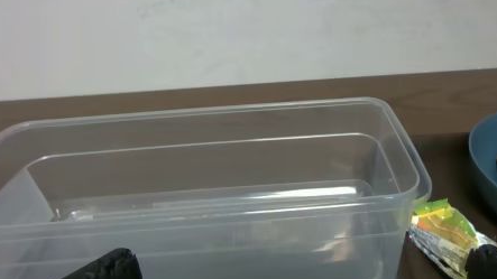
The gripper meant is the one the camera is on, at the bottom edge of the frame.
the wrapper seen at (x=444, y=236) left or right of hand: right
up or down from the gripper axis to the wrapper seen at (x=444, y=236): down
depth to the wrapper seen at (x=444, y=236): 30.3 cm
